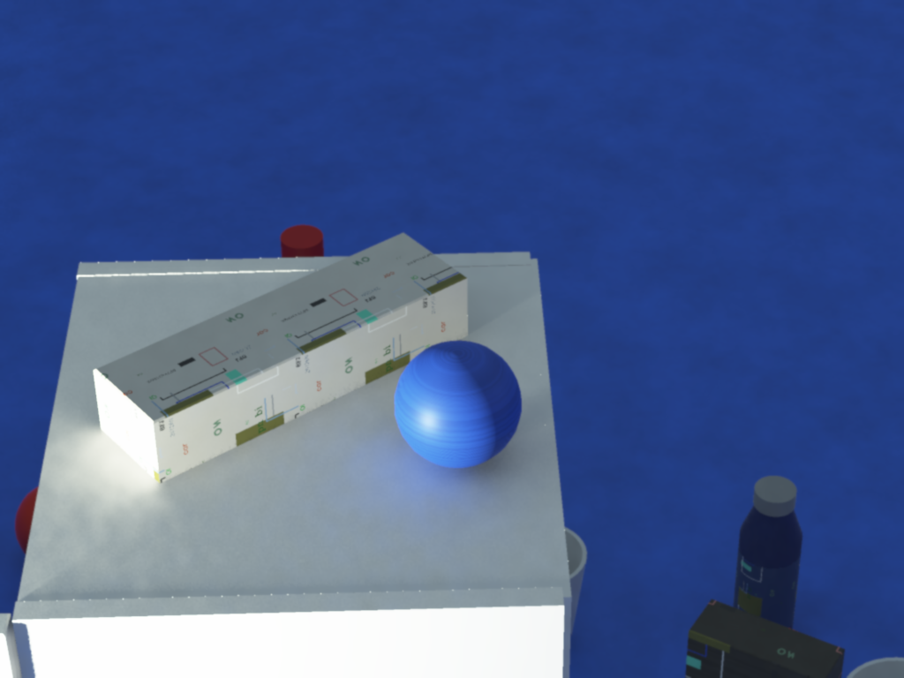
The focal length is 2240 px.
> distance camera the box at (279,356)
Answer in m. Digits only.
1.01
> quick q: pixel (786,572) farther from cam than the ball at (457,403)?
yes
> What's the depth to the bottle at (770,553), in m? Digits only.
1.60
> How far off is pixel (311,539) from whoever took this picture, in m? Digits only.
0.97
